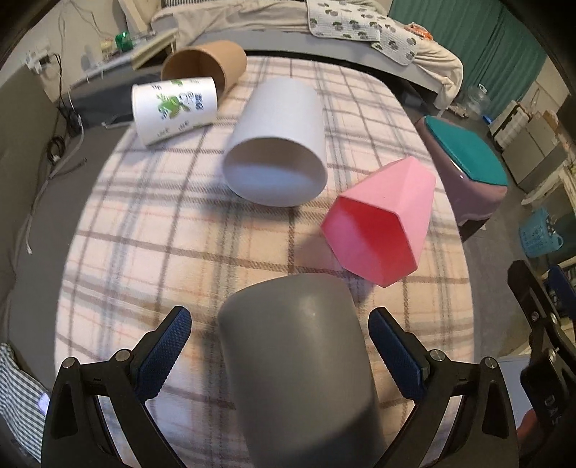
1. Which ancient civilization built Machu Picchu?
The Inca
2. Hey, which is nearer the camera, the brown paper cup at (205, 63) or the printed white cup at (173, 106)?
The printed white cup.
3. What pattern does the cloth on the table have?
It has a plaid pattern of crossing pale, tan and grey stripes.
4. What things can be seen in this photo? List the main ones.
Cups, a checked tablecloth, a teal-topped stool, black gripper fingers
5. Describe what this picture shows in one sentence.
Several cups lie or stand on a table with a plaid cloth, with dark gripper fingers reaching in around a large grey cup in front.
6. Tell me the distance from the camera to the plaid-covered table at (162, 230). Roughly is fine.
0.16 meters.
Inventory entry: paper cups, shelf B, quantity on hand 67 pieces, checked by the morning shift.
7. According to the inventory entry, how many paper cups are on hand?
67 pieces
